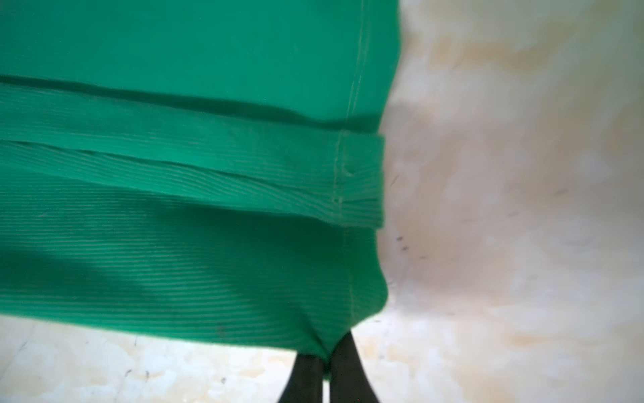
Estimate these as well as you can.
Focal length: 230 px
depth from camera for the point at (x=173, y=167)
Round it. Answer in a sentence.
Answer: Measured from the camera, the point at (x=173, y=167) is 4 inches away.
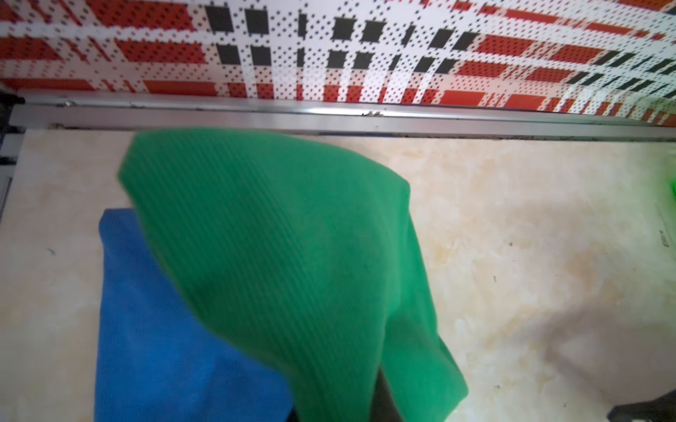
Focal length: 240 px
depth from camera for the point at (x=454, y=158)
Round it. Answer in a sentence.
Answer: Measured from the camera, the point at (x=454, y=158) is 12 inches away.
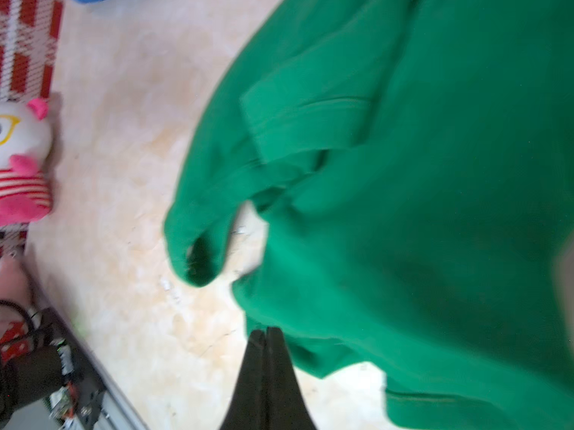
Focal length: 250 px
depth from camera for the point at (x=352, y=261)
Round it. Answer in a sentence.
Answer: Measured from the camera, the point at (x=352, y=261) is 6 inches away.
